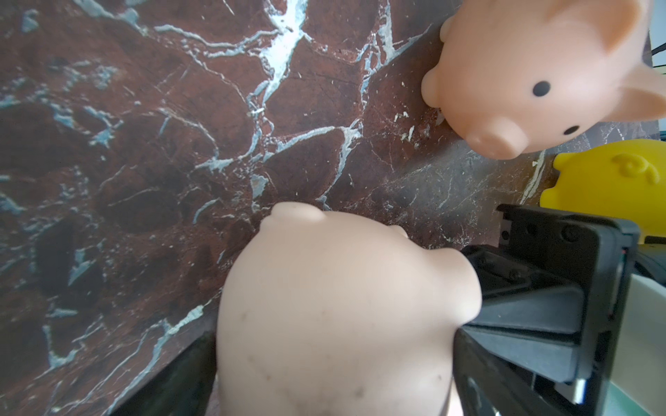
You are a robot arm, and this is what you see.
The TCP reaches the peach-pink piggy bank at pixel (539, 70) after a tool-frame translation of 10.6 centimeters right, 9.3 centimeters up and 7.3 centimeters forward.
